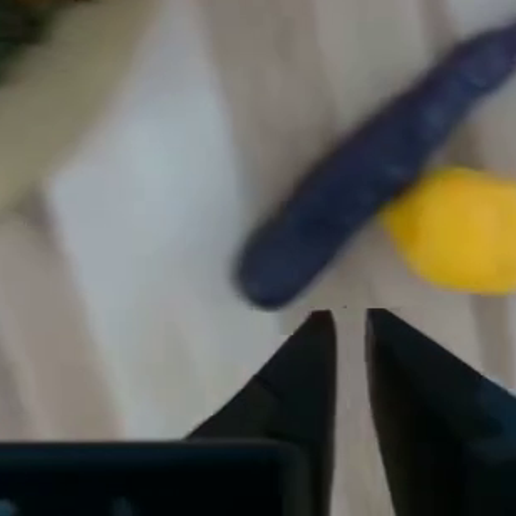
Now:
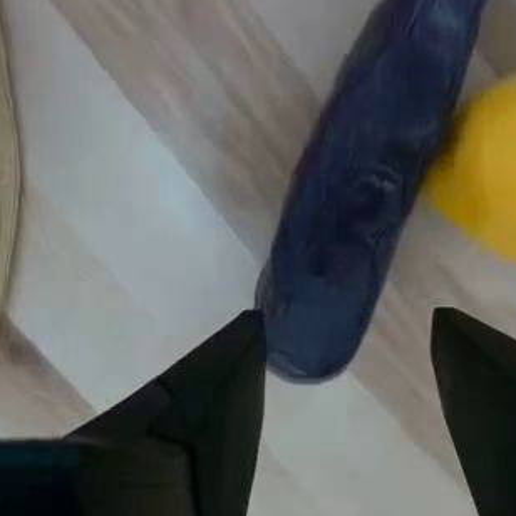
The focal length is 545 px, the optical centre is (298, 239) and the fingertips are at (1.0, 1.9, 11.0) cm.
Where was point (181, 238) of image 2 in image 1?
[203, 183]
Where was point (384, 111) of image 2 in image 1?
[383, 155]
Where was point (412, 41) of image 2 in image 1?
[413, 123]
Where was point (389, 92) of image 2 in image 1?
[389, 146]
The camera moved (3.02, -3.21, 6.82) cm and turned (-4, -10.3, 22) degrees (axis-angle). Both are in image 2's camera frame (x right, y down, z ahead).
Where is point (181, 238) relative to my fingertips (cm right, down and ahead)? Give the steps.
Same point in image 1: (203, 183)
Lens distortion: small
Without the rotation = (203, 183) rotated by (4, 10.3, -22) degrees = (278, 167)
Shift in x = 278 - 181 = 97 px
Pixels from centre = 278 - 298 = -20 px
Depth = (focal length · move right - pixels from centre · move ahead) / shift = (545 · 3.02 - (-20) · 6.82) / 97 = (1645.9 - (-136.4)) / 97 = 1782.3 / 97 = 18.4 cm
Right of the camera = (x - centre x) · depth / focal length = (181 - 298) · 18.4 / 545 = -4.0 cm
Down from the camera = (y - centre y) · depth / focal length = (238 - 239) · 18.4 / 545 = 0.0 cm
From the fingertips = (right, down, depth) - fingertips = (-4.0, 0.0, 18.4) - (1.0, 1.9, 11.0) = (-5.0, -1.9, 7.4) cm
Would the fingertips close on that exact spot? no
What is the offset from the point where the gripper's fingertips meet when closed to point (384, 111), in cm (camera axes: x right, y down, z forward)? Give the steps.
Same point in image 1: (383, 155)
Lens distortion: small
Without the rotation = (383, 155) rotated by (4, 10.3, -22) degrees = (439, 66)
Shift in x = 439 - 384 = 55 px
Pixels from centre = 439 - 298 = 141 px
Depth = (focal length · move right - pixels from centre · move ahead) / shift = (545 · 3.02 - 141 · 6.82) / 55 = (1645.9 - 961.62) / 55 = 684.28 / 55 = 12.4 cm
Right of the camera = (x - centre x) · depth / focal length = (384 - 298) · 12.4 / 545 = 2.0 cm
Down from the camera = (y - centre y) · depth / focal length = (111 - 239) · 12.4 / 545 = -2.9 cm
From the fingertips = (right, down, depth) - fingertips = (2.0, -2.9, 12.4) - (1.0, 1.9, 11.0) = (1.0, -4.8, 1.4) cm
Would the fingertips close on that exact spot? no
